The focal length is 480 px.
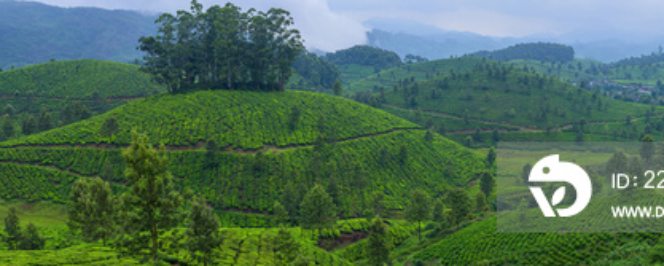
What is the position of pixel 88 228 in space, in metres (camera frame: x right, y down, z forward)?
(-33.98, 13.54, 62.63)

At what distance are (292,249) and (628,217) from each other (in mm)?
44385

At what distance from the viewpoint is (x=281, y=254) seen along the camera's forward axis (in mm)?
64026

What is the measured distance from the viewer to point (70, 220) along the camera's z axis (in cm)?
6588

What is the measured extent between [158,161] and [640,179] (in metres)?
71.2

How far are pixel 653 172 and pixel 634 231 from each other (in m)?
14.1

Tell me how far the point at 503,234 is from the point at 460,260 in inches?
306

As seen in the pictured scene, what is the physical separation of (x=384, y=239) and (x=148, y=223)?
1561 inches

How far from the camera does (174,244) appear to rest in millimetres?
43562

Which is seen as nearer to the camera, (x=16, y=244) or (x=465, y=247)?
(x=16, y=244)

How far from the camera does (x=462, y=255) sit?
76.4 m

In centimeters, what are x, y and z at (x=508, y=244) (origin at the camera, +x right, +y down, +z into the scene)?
(2383, 1548, 7397)

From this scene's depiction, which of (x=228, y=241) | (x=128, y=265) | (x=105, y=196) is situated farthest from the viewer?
(x=228, y=241)

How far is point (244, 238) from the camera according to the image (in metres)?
73.6

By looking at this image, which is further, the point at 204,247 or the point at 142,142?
the point at 204,247

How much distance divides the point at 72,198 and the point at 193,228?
2867 cm

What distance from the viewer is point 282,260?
196 feet

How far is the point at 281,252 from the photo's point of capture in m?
63.6

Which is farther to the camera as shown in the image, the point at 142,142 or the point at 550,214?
the point at 550,214

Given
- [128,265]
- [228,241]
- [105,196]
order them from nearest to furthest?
[128,265], [105,196], [228,241]

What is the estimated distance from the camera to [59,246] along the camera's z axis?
69362 mm

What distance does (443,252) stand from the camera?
80.8 m

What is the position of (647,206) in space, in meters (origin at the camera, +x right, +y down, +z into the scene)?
(39.63, 9.23, 71.21)
